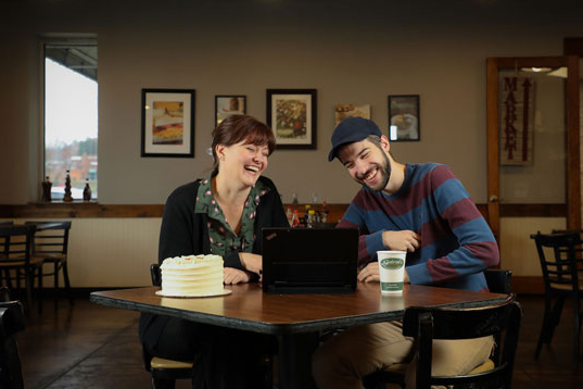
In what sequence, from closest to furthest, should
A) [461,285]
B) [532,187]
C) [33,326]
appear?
[461,285] → [33,326] → [532,187]

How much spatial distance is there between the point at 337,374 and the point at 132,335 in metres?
3.38

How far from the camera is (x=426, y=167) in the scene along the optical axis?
2.59 metres

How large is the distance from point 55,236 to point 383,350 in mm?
5486

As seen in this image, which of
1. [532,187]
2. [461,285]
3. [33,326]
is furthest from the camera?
[532,187]

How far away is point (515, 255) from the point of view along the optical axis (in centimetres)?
729

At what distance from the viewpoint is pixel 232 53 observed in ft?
24.5

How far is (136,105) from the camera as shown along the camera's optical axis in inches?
294

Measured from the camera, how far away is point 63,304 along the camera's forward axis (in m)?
6.92

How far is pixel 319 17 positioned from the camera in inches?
293

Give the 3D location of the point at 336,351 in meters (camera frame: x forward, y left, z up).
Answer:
(2.32, -0.15, -0.52)

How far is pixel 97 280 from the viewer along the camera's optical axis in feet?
24.2

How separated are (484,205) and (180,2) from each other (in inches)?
153

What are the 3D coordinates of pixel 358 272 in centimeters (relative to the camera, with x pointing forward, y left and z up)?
(251, -24, -28)

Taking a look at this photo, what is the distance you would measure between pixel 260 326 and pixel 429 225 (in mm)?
1115

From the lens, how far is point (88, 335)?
536 cm

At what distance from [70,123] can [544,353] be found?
5.49 m

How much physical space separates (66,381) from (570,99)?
5.58 m

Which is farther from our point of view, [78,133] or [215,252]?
[78,133]

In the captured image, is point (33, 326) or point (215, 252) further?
point (33, 326)

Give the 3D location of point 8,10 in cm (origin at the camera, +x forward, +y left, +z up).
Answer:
(742, 303, 197)

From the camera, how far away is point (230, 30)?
24.5 ft

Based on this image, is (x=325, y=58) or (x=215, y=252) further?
(x=325, y=58)
